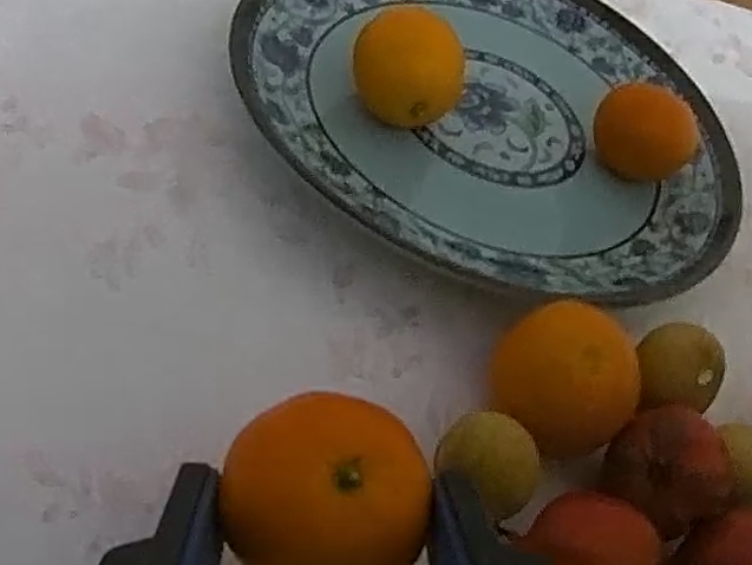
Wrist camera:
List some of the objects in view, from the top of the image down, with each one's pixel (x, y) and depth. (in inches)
1. green-brown round fruit: [681, 364]; 6.4 in
2. green-brown round fruit: [492, 449]; 5.5 in
3. red fruit: [671, 463]; 5.4 in

